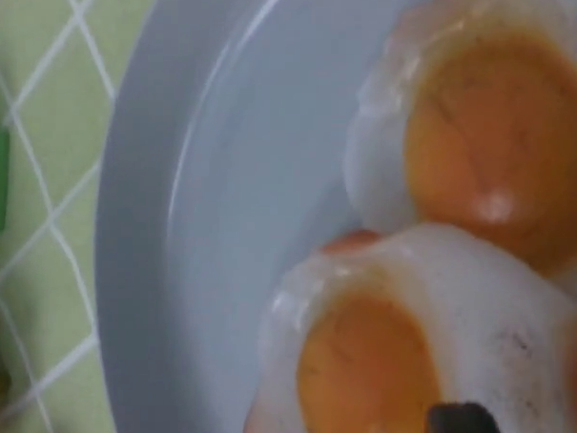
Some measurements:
Give the depth of the point at x=271, y=367 relative to the camera. Give it in meters.
Answer:
around 0.175 m
Check if the point at x=24, y=17 is closer to camera than the point at x=155, y=373. Return a boolean.
Answer:
false
what is distance of the point at x=94, y=249 to the camera
Give it in meters.
Answer:
around 0.214 m
Checking: how far is the point at x=94, y=249 from the point at x=428, y=131 (meters)?
Answer:
around 0.100 m
